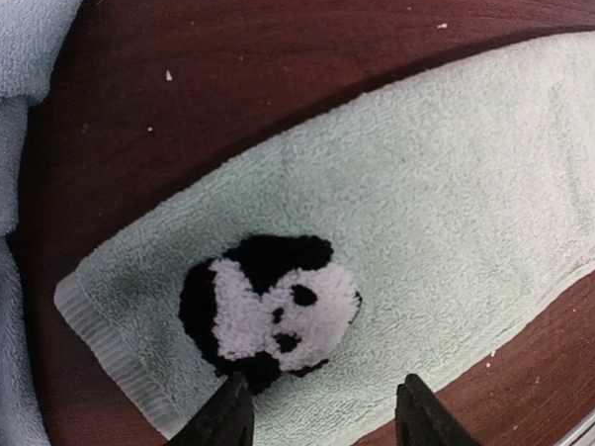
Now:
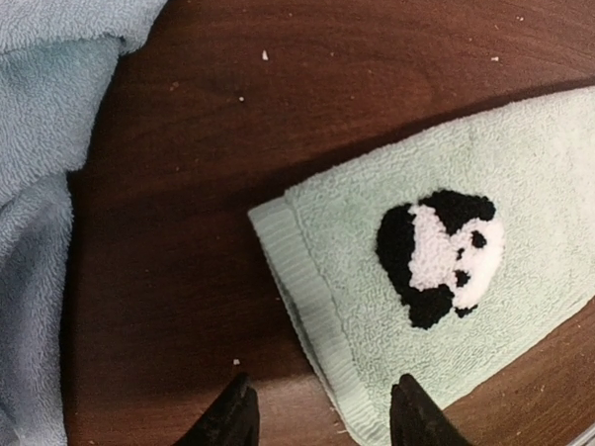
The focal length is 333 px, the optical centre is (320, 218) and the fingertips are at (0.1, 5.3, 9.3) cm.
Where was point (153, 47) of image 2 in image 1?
[62, 90]
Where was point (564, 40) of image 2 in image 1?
out of view
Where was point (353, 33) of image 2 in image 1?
[264, 28]
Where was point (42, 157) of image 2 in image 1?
out of view
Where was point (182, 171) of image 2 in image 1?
[104, 216]
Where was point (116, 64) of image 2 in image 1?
[26, 119]
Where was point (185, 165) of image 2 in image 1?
[106, 209]
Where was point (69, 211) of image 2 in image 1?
[14, 270]
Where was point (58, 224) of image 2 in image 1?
[6, 285]
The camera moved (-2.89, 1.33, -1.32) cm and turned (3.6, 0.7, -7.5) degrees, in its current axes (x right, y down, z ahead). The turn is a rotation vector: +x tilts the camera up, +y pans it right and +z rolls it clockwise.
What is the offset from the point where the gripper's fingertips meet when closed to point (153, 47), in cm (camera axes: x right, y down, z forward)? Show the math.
In image 1: (62, 90)
Lens distortion: too large to triangulate
Estimated depth ~ 11.5 cm
Right of the camera ~ -7.0 cm
Down from the camera ~ -7.2 cm
Offset = (right, down, depth) - fingertips = (-7.0, -7.2, 11.5) - (0.1, 5.3, 9.3) = (-7.1, -12.5, 2.2) cm
Between the fingers? no
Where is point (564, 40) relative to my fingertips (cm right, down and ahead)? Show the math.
In image 1: out of view, so can't triangulate
Estimated depth ~ 16.4 cm
Right of the camera ~ 16.8 cm
Down from the camera ~ -12.3 cm
Offset = (right, down, depth) - fingertips = (16.8, -12.3, 16.4) - (0.1, 5.3, 9.3) = (16.7, -17.6, 7.1) cm
Between the fingers? no
